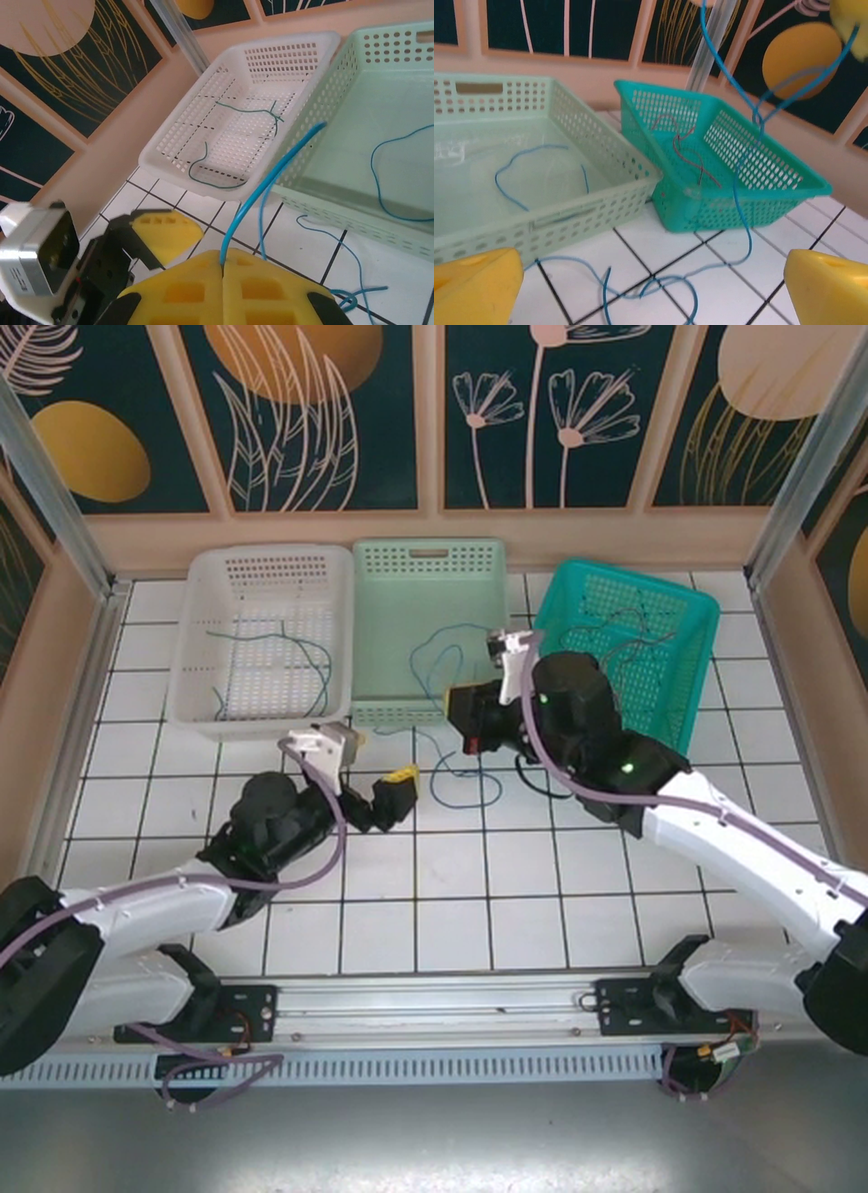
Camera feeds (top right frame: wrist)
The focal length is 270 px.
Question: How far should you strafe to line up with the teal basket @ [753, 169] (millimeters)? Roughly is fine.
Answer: Right 188 millimetres

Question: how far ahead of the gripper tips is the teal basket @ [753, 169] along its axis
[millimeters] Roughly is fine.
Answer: 372 millimetres

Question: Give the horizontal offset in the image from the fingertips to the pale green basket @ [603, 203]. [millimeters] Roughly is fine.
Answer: Left 51 millimetres

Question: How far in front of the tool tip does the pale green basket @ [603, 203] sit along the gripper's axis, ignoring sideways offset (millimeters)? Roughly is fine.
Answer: 170 millimetres

